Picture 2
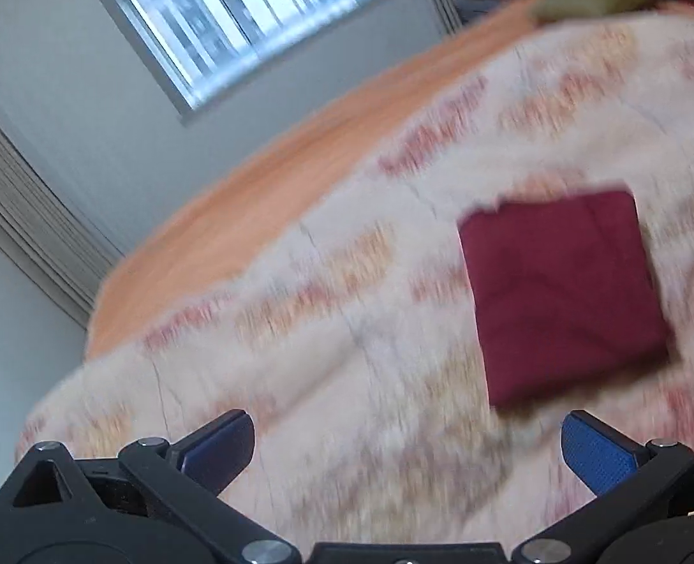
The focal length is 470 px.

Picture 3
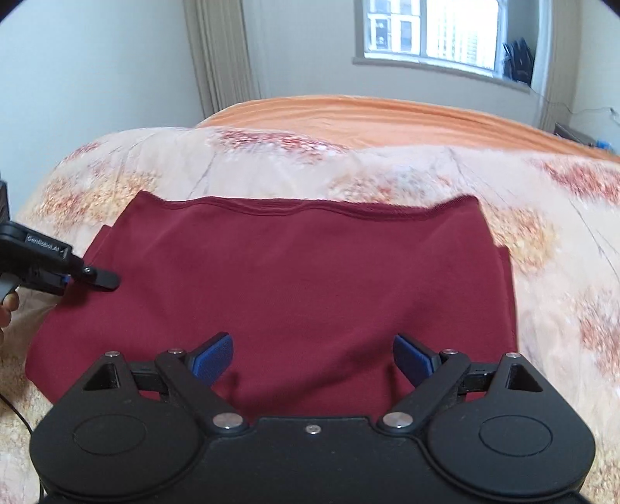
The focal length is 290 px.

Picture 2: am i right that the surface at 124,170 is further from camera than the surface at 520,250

yes

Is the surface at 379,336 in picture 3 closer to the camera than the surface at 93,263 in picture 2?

yes

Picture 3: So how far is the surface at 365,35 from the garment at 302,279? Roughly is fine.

8 ft

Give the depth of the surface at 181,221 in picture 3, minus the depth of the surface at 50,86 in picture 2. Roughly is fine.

-6 ft

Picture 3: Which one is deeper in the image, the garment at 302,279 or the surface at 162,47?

the surface at 162,47

